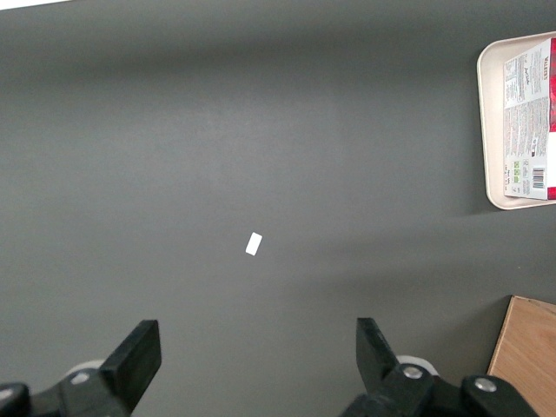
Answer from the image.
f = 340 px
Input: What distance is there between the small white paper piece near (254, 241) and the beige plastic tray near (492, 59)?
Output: Best guess: 476 mm.
